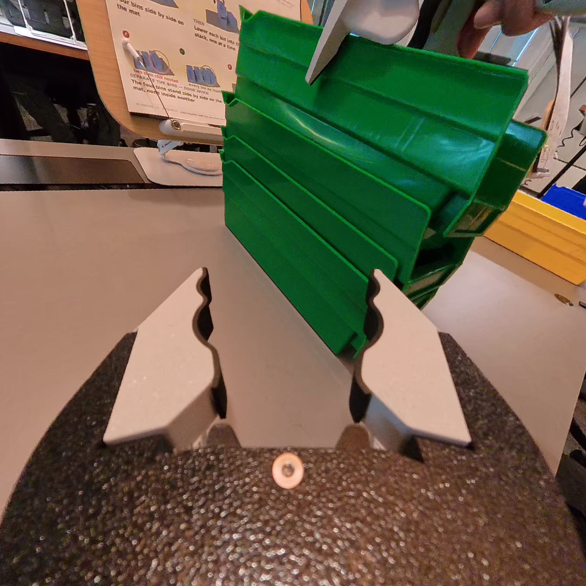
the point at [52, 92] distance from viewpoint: 132.7 centimeters
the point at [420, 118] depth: 15.4 centimeters
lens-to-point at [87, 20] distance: 28.1 centimeters
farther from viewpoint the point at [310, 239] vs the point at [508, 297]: the point at [508, 297]
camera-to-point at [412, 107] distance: 15.6 centimeters
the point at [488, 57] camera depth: 495.0 centimeters
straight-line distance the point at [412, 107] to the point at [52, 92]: 199.9 centimeters
